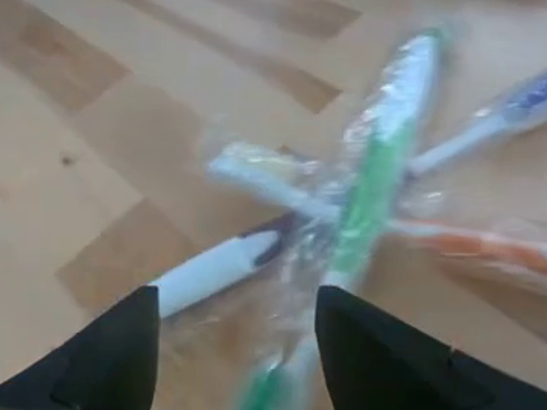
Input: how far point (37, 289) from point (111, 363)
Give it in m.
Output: 0.133 metres
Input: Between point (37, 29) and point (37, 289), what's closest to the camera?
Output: point (37, 289)
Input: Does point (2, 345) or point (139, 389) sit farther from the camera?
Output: point (2, 345)
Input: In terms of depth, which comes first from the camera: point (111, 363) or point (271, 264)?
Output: point (111, 363)
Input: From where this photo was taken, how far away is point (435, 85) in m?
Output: 0.201 metres
